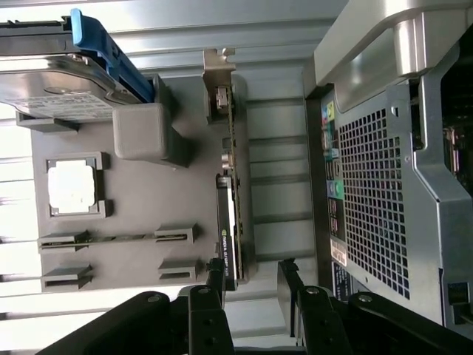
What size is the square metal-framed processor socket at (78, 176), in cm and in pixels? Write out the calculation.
Actual span ≈ 6.4 cm
Edge pixels: (77, 153), (80, 218)
Apparent span = √((80 − 77)² + (218 − 153)²) = 65 px
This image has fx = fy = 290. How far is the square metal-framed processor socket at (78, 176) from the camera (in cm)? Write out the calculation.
Distance from the camera = focal length × actual span ÷ apparent span = 290 × 6.4 ÷ 65 = 28.6 cm
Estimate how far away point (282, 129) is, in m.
0.301
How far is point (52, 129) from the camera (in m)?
0.282
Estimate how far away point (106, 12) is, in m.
0.297
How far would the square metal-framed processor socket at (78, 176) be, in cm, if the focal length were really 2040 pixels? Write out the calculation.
Distance from the camera = focal length × actual span ÷ apparent span = 2040 × 6.4 ÷ 65 = 200.9 cm
